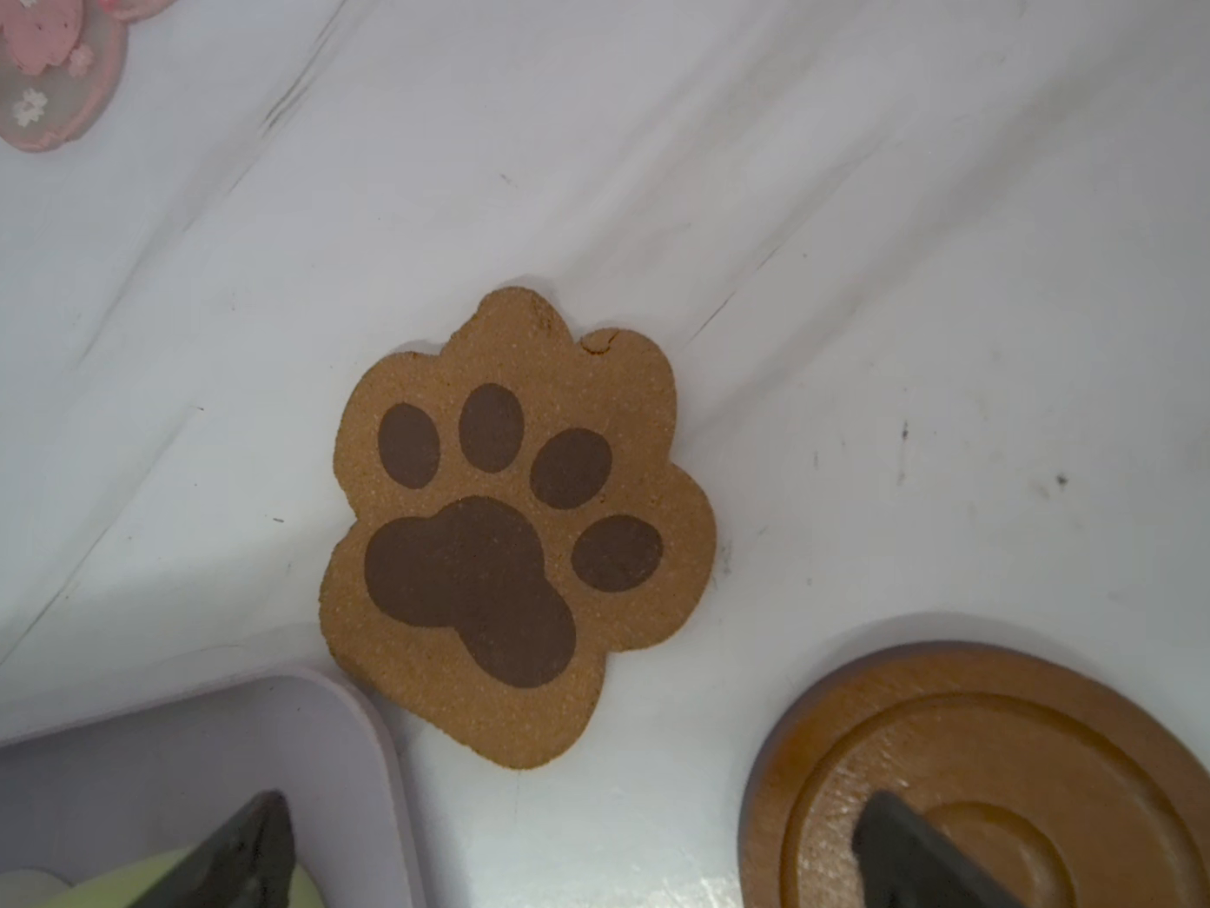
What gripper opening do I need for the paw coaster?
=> 0.12 metres.
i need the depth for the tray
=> 0.17 metres.
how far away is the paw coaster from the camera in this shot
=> 0.17 metres.
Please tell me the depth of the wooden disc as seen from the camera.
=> 0.14 metres.
